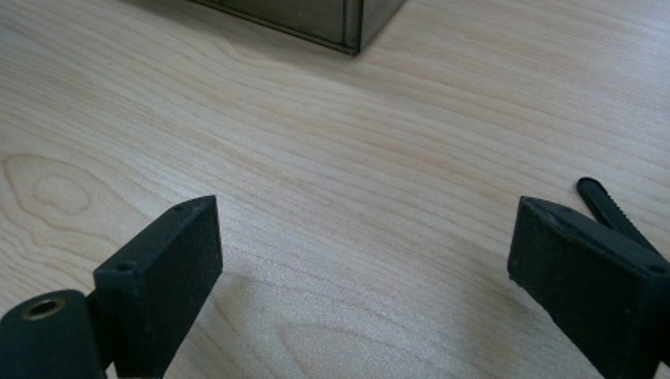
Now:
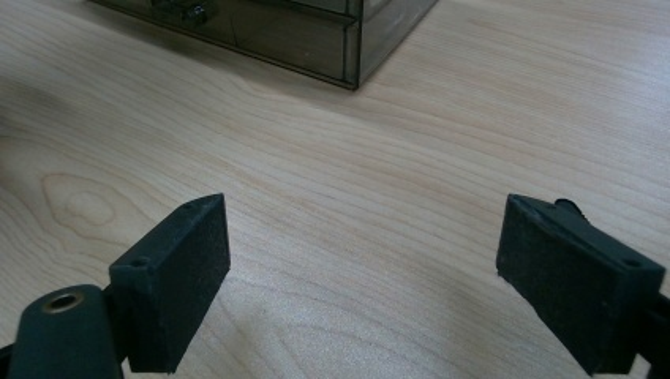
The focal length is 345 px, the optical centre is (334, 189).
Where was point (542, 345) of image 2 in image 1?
[566, 340]
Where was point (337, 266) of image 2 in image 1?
[341, 256]
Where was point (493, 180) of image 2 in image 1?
[510, 157]
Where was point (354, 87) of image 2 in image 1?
[355, 52]
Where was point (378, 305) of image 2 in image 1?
[388, 300]
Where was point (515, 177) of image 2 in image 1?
[534, 153]
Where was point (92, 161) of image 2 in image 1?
[61, 140]
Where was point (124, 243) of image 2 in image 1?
[102, 235]
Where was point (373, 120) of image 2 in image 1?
[377, 90]
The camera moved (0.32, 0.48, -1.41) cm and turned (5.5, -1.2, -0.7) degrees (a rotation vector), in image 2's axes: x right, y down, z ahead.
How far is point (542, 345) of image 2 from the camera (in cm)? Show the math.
In image 1: (566, 340)
Lens distortion: small
With the camera's turn undone = (566, 340) rotated by (-5.5, 1.2, 0.7) degrees = (586, 387)
Disparity in x = 586 - 542 = 44 px
Pixels from centre = 586 - 334 = 252 px
Depth = (focal length · move right - pixels from centre · move ahead) / disparity = (345 · 0.32 - 252 · (-1.41)) / 44 = (110.4 - (-355.32)) / 44 = 465.72 / 44 = 10.6 cm
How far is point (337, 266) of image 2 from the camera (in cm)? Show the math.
In image 1: (341, 256)
Lens distortion: small
With the camera's turn undone = (341, 256) rotated by (-5.5, 1.2, 0.7) degrees = (347, 291)
Disparity in y = 291 - 266 = 25 px
Pixels from centre = 291 - 189 = 102 px
Depth = (focal length · move down - pixels from centre · move ahead) / disparity = (345 · 0.48 - 102 · (-1.41)) / 25 = (165.6 - (-143.82)) / 25 = 309.42 / 25 = 12.4 cm
